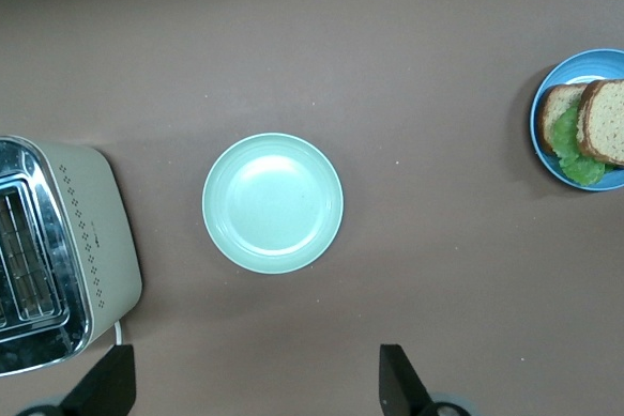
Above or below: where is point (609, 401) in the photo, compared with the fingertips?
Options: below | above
below
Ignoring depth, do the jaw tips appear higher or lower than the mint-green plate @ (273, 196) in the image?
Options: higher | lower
lower
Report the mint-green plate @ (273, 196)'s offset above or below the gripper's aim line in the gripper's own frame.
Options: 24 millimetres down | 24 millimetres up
24 millimetres up
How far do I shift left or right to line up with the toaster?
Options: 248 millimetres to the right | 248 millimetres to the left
248 millimetres to the left
